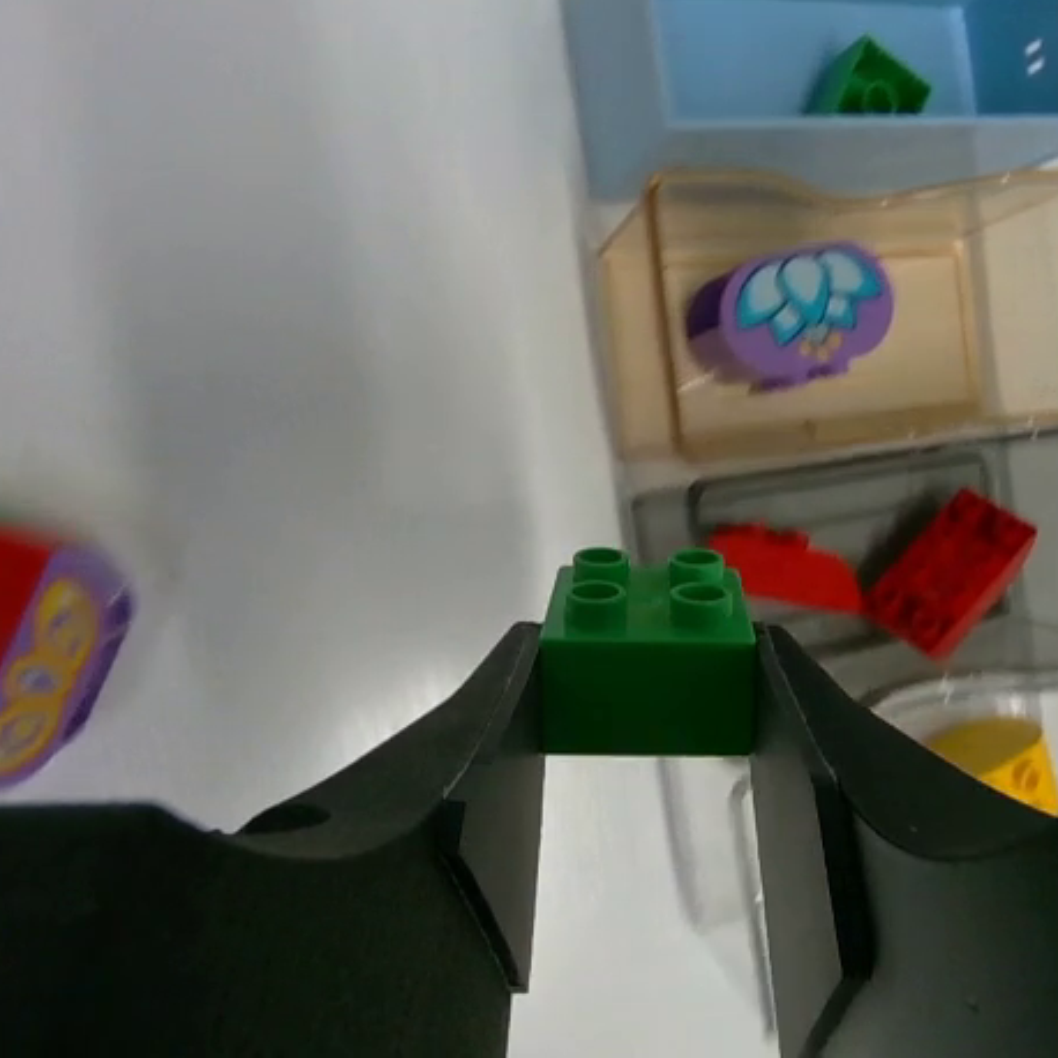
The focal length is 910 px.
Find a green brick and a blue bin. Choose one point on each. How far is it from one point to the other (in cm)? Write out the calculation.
Green brick: pixel (645, 643), depth ≈ 12.9 cm
Blue bin: pixel (703, 47), depth ≈ 31.0 cm
Offset in the image plane ≈ 17.9 cm
Depth offset = 31.0 - 12.9 = 18.1 cm
Straight-line distance = √(offset in the image plane² + depth offset²) = √(17.9² + 18.1²) = 25.5 cm
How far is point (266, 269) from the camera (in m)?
0.268
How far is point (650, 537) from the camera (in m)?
0.304
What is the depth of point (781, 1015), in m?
0.111
